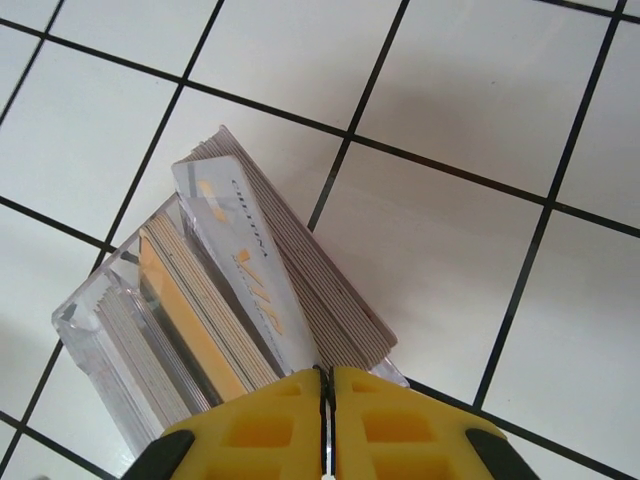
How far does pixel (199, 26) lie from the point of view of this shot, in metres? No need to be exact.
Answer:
about 0.22 m
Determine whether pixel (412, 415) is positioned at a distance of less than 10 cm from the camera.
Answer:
yes
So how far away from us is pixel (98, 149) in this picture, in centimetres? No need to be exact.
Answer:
about 22 cm
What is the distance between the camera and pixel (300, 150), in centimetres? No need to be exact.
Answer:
about 20 cm
